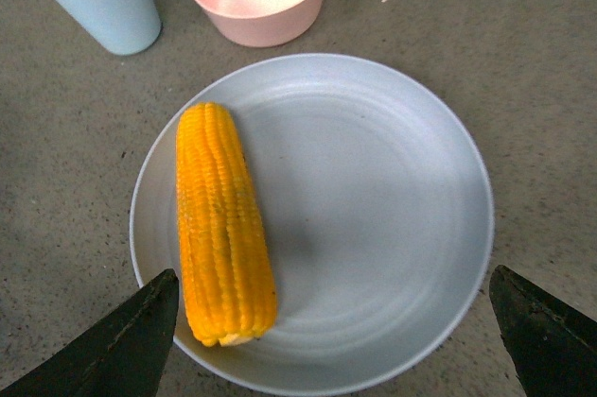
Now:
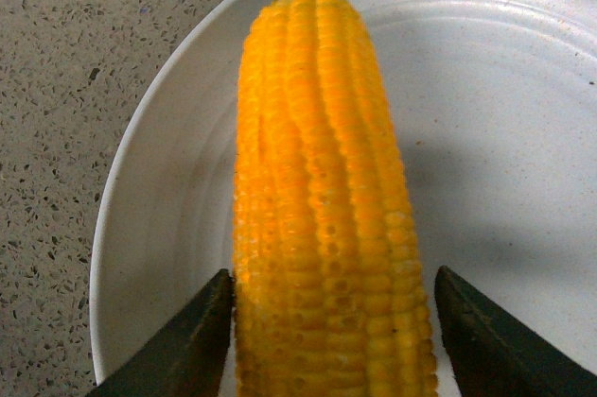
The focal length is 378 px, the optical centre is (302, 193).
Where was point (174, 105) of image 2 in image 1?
[161, 157]
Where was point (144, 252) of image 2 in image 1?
[152, 222]
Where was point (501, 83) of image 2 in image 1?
[320, 124]
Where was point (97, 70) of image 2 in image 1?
[125, 152]
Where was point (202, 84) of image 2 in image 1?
[173, 146]
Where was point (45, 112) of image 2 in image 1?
[100, 176]
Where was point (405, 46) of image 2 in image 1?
[272, 116]
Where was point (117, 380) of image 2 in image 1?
on the gripper
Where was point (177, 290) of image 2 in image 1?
[169, 242]
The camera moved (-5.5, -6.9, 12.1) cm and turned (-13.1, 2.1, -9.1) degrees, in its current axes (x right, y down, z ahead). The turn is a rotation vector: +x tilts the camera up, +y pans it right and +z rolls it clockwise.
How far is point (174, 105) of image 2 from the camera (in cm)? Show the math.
In image 1: (161, 157)
Lens distortion: small
With the camera's turn undone = (161, 157) rotated by (13.1, -2.1, 9.1) degrees = (152, 40)
Parallax in y = 40 - 105 = -65 px
Pixels from centre = 40 - 193 = -153 px
Depth = (focal length · move down - pixels from centre · move ahead) / parallax = (378 · (-6.9) - (-153) · 12.1) / (-65) = (-2608.2 - (-1851.3)) / (-65) = -756.9 / (-65) = 11.6 cm
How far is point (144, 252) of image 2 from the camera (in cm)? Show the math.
In image 1: (152, 222)
Lens distortion: small
With the camera's turn undone = (152, 222) rotated by (13.1, -2.1, 9.1) degrees = (137, 109)
Parallax in y = 109 - 252 = -143 px
Pixels from centre = 109 - 193 = -84 px
Depth = (focal length · move down - pixels from centre · move ahead) / parallax = (378 · (-6.9) - (-84) · 12.1) / (-143) = (-2608.2 - (-1016.4)) / (-143) = -1591.8 / (-143) = 11.1 cm
